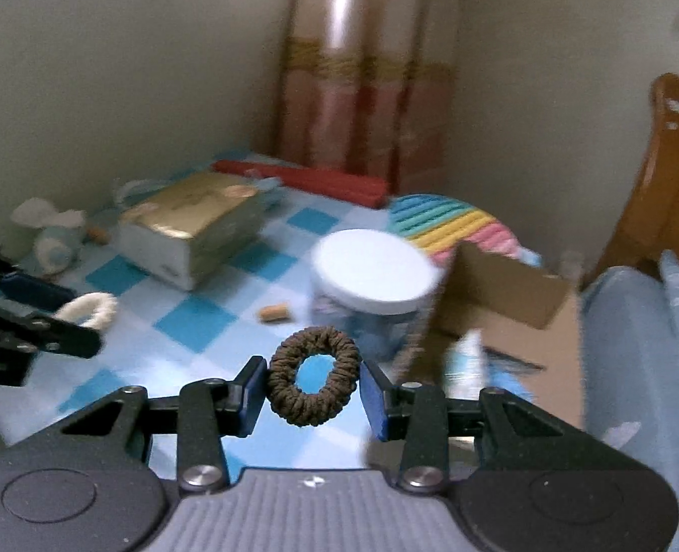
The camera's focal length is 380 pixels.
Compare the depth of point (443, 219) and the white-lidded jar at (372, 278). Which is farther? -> point (443, 219)
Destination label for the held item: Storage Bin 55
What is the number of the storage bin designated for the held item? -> The held item is designated for storage bin 55.
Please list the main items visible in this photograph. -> The items in view include a brown braided ring, a jar with a white lid, an open cardboard box, a gold-topped box, a rainbow-striped object, a red object and a curtain.
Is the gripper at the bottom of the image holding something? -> Yes, the gripper is holding something between its fingertips.
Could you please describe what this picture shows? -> The picture shows a black and grey gripper holding a brown braided ring above a blue and white checked surface on which a jar, boxes and other items are placed.
